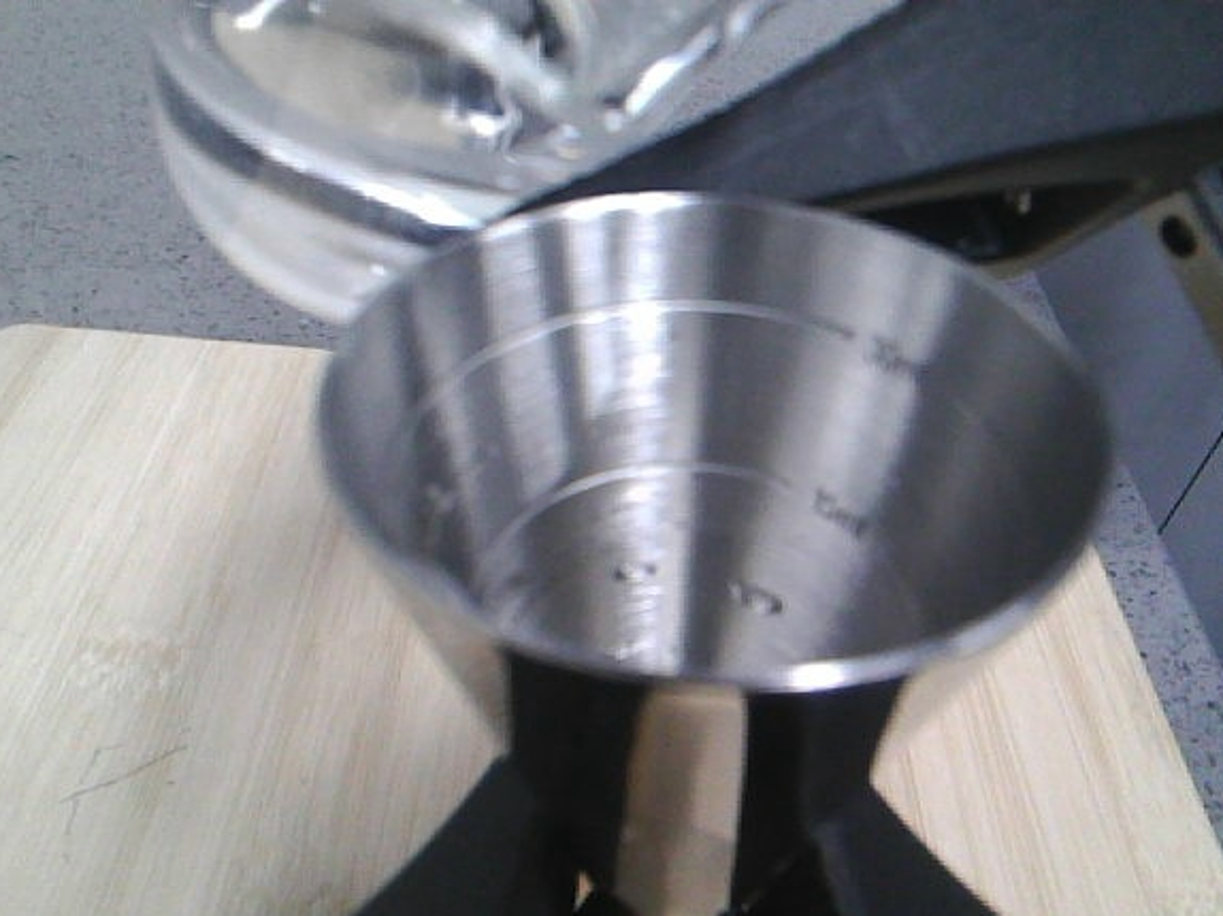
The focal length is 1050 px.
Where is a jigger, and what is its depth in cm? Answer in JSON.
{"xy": [704, 469], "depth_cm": 10.7}
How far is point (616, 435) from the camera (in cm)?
10.2
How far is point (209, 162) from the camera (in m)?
0.095
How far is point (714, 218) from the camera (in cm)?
8.8
